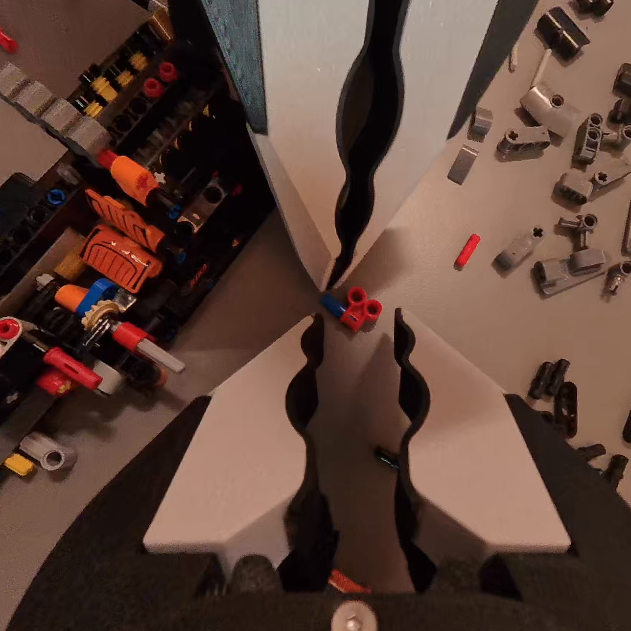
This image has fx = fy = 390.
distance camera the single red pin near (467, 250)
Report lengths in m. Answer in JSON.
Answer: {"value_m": 0.167}
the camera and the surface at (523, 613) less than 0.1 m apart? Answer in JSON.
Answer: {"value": true}
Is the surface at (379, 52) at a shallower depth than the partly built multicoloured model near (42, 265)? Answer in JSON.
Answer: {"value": true}
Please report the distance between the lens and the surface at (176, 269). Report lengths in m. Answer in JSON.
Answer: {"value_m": 0.158}
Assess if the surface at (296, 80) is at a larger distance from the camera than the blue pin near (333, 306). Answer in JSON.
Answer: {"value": false}
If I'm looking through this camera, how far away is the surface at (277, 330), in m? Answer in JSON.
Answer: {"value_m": 0.162}
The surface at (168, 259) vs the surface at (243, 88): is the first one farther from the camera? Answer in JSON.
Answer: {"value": true}
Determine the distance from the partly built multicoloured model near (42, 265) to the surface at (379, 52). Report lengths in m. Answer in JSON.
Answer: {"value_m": 0.124}
